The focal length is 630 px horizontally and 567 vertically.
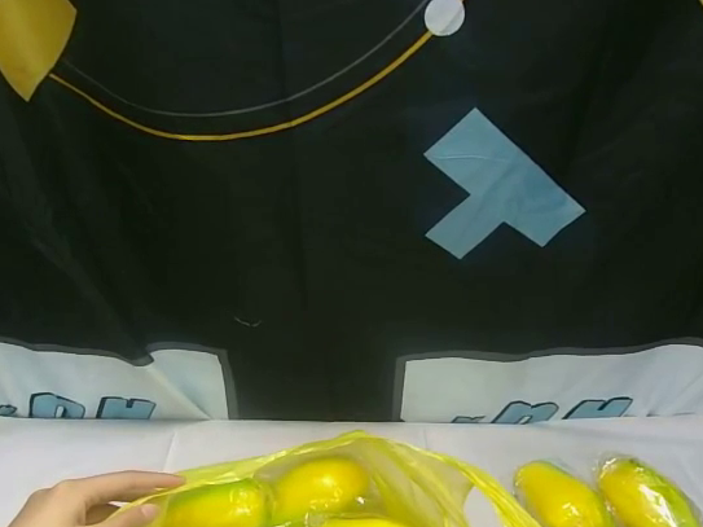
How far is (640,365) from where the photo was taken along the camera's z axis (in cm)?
68.5

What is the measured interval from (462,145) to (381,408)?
0.348 metres

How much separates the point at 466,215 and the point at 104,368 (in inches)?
16.61

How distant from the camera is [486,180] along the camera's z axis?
536 millimetres

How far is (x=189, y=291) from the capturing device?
61.5 cm

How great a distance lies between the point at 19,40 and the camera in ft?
1.682

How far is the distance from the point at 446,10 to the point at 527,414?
486 mm

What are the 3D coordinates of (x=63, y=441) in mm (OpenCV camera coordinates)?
(-319, 220, 668)

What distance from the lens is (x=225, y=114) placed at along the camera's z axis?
0.505m

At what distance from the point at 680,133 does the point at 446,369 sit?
0.328 m

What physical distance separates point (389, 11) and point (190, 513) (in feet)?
1.490

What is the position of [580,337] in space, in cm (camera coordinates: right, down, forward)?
(24.0, 8.8, 65.8)

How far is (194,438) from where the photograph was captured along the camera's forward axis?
2.244ft

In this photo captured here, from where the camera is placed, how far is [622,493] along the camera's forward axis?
21.83 inches

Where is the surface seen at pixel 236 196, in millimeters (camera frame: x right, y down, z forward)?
(-98, -61, 548)

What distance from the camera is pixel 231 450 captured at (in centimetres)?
66.4

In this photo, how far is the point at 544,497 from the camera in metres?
0.545
